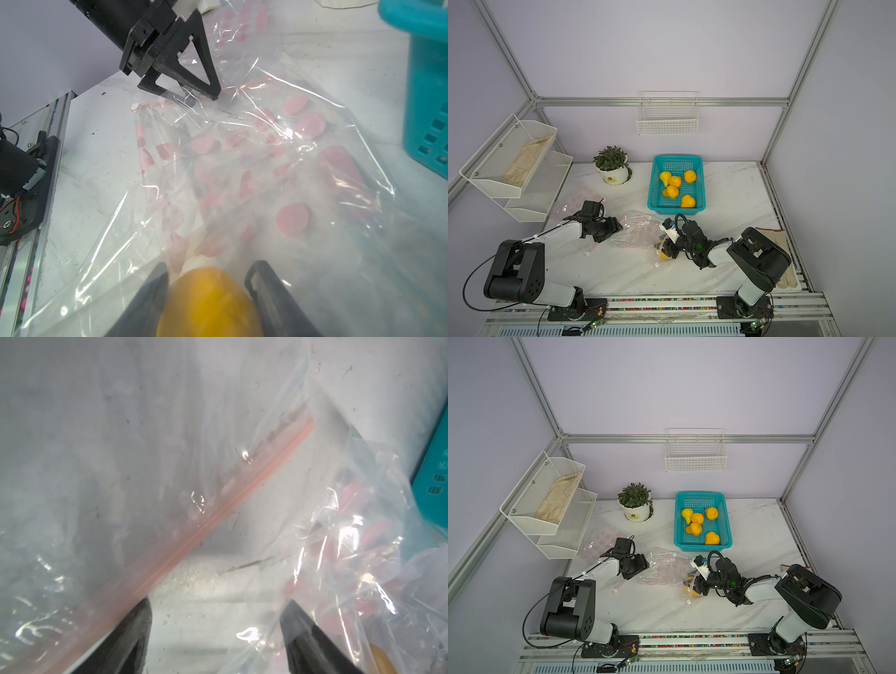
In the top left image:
[INFO] the yellow pear at (207,303) depth (cm): 7.0
[INFO] the surface at (6,305) distance from viewpoint (cm): 18.3
[INFO] the surface at (6,305) ↔ the yellow pear at (207,303) distance (cm): 26.3
[INFO] depth to the surface at (113,312) (cm): 15.2
[INFO] sensor-to-surface at (64,205) distance (cm): 23.9
